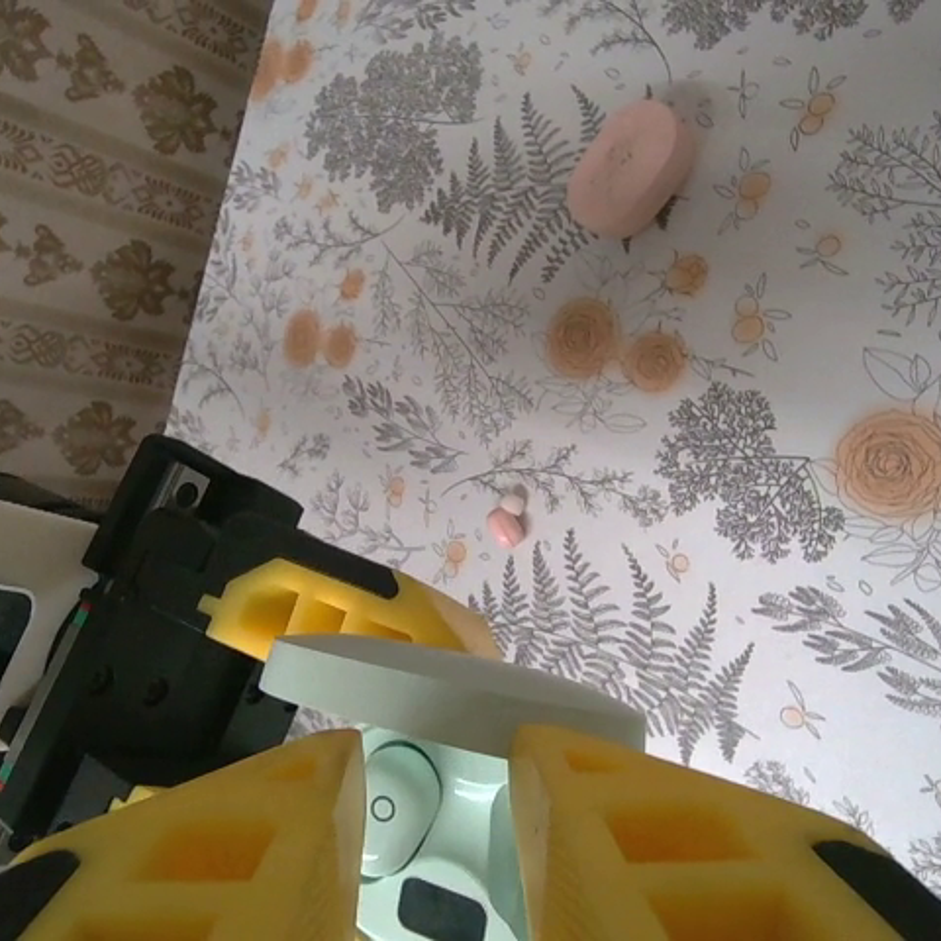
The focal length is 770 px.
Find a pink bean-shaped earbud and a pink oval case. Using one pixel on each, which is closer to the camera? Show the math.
Pink bean-shaped earbud: at (504, 522), depth ≈ 38.0 cm
Pink oval case: at (632, 163), depth ≈ 33.0 cm
Depths: 33.0 < 38.0
Closer to the camera: pink oval case
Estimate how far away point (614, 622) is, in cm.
34.9
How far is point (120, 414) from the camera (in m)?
0.679
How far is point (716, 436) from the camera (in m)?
0.323
